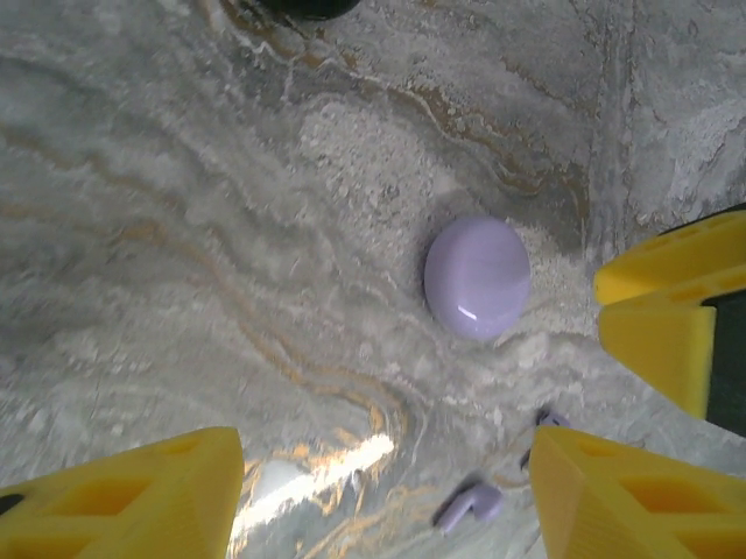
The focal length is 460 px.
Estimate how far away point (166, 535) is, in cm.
6.1
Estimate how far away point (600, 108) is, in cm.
24.9
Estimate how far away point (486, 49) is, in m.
0.199
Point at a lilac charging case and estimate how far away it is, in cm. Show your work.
Pixel: (478, 270)
Edge pixels: (477, 218), (477, 339)
Apparent size = 339 - 218 = 121 px
True size: about 4.7 cm
Distance from the camera = focal length * true size / apparent size = 460 * 4.7 / 121 = 17.9 cm
